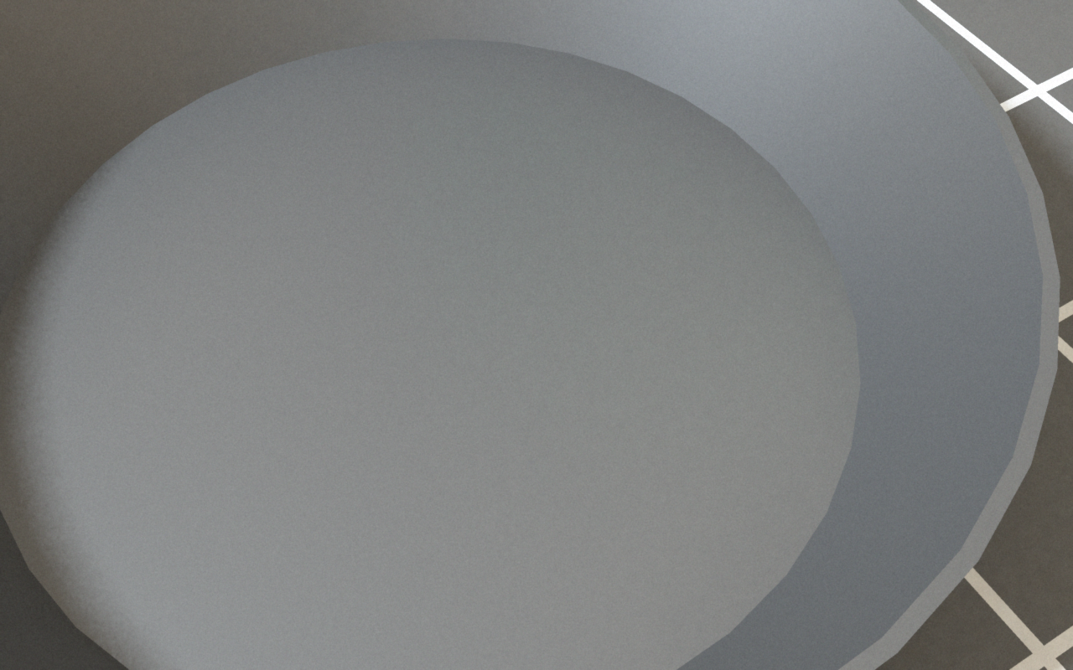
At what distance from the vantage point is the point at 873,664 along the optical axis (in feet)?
0.588

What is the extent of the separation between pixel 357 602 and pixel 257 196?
4.23 inches

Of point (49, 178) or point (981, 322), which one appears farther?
point (49, 178)

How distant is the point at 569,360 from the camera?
262 mm

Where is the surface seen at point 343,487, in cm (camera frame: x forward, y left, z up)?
(24.4, 3.8, -3.0)

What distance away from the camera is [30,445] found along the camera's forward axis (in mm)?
249

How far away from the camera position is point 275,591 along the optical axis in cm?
23.0

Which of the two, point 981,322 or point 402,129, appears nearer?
point 981,322

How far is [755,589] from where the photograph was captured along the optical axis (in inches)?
9.08

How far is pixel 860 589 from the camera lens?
20.3 centimetres

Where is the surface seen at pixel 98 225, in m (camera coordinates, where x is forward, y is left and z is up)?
(0.285, 0.101, 0.025)

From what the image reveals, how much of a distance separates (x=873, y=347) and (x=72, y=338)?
0.170m

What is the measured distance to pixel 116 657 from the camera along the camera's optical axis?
0.730 ft

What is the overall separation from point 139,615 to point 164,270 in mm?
83

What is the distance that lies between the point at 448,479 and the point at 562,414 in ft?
0.090

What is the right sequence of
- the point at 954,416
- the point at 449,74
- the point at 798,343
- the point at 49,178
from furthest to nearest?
the point at 449,74
the point at 49,178
the point at 798,343
the point at 954,416

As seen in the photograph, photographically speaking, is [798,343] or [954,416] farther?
[798,343]

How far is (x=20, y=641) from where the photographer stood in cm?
20.8

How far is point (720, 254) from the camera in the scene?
11.02 inches

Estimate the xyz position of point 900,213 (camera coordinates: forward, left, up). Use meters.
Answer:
(0.264, -0.078, 0.026)

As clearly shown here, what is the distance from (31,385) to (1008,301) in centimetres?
19.5

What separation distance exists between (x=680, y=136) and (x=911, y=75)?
0.192ft

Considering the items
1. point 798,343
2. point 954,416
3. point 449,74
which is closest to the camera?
point 954,416
